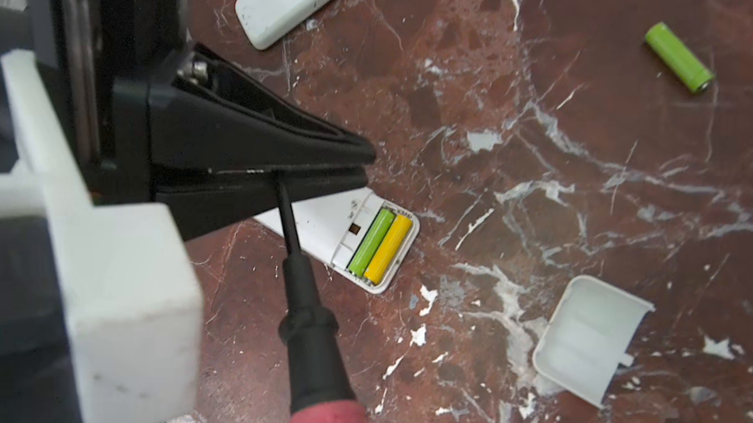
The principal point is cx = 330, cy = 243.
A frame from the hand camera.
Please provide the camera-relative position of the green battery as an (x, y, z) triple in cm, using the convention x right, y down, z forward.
3.3, -0.5, 26.8
